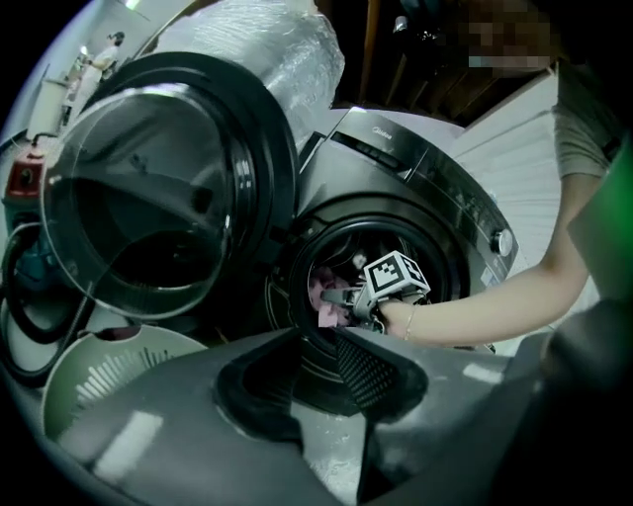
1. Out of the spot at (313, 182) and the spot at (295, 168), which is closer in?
the spot at (295, 168)
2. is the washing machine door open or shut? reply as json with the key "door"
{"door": "open"}
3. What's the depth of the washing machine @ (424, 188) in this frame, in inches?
9.5 inches
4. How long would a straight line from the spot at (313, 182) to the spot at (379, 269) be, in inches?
8.8 inches
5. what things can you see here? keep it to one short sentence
a washing machine, some pink fabric, a light green basket, a person's arm, a device with black and white markers and something wrapped in clear plastic.
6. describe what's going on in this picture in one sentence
a person is reaching into a front-loading washing machine with a hand-held gripper that has black and white markers on it, near some pink fabric.
